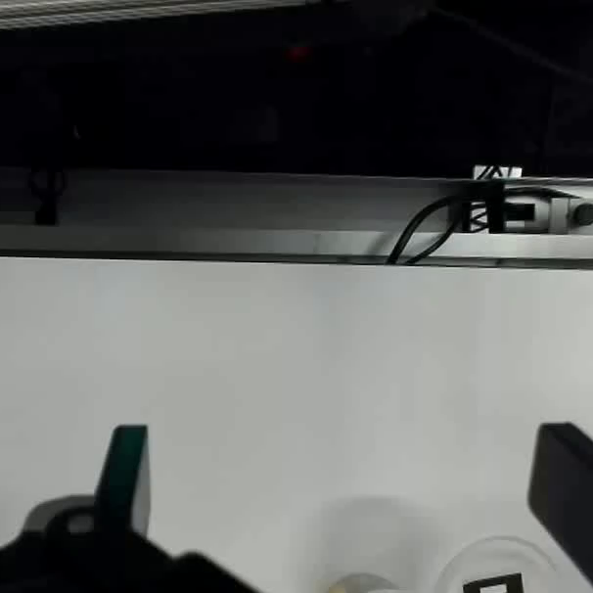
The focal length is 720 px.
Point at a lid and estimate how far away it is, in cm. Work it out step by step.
Position in the image: (499, 580)
Opposite edges: (443, 569), (557, 575)
Span in pixels = √((557 - 443)² + (575 - 569)²) = 114 px
Physical span ≈ 10.3 cm
Distance from the camera = focal length × physical span / span in pixels = 720 × 10.3 / 114 = 65.1 cm
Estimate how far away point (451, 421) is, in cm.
62.7
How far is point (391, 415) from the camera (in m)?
0.62
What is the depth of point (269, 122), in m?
1.40
